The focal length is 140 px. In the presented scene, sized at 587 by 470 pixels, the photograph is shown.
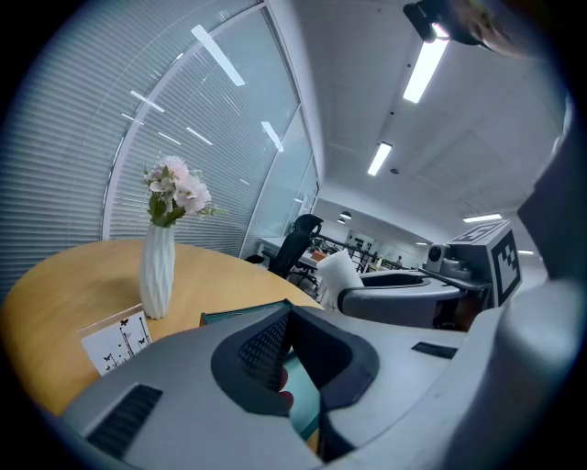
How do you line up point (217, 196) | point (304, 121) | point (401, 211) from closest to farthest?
1. point (217, 196)
2. point (304, 121)
3. point (401, 211)

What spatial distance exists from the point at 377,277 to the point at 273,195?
1597 mm

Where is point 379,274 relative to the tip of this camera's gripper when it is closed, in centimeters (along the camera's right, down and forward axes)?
(9.7, -0.5, 4.1)

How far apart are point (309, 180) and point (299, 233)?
86.26 inches

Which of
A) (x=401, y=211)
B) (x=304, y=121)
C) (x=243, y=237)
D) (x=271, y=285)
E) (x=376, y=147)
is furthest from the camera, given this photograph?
(x=401, y=211)

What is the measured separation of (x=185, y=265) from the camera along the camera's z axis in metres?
0.474

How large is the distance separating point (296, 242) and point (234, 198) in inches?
23.86

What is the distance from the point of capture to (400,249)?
13.816 feet

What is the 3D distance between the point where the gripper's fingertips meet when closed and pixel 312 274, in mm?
2987

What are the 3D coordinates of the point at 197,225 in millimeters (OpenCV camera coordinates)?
(-624, -66, 792)

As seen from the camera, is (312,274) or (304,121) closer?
(304,121)

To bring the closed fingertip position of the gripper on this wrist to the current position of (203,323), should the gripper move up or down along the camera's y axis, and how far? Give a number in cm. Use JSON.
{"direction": "down", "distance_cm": 11.5}

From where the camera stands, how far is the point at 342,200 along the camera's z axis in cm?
404.7

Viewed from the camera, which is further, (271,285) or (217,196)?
(217,196)

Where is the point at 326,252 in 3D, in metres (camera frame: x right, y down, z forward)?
(0.429, 0.228, 1.769)

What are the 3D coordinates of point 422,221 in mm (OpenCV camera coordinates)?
(4068, -439, 3458)

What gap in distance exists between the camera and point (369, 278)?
15.0 cm

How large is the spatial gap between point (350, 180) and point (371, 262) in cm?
263.1

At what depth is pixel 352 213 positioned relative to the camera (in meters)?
4.370

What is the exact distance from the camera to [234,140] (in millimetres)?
785

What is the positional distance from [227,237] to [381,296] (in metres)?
1.215

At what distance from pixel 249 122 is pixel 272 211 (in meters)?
1.070

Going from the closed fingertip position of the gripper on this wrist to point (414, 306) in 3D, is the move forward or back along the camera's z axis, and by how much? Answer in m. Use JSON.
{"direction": "back", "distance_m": 0.037}

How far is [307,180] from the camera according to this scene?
106.08 inches

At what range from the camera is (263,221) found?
1625 millimetres

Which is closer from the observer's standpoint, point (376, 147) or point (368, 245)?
point (376, 147)

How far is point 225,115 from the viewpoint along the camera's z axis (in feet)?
2.040
